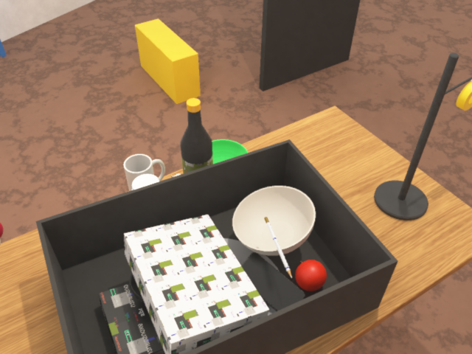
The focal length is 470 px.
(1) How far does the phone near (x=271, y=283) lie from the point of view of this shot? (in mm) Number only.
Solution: 982
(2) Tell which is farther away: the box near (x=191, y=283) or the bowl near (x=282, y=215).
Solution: bowl
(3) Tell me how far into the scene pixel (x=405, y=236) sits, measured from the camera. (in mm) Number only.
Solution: 1141
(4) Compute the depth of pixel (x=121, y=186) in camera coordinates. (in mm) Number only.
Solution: 2157
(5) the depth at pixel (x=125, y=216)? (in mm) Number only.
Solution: 1043
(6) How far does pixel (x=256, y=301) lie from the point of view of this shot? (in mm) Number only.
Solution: 849
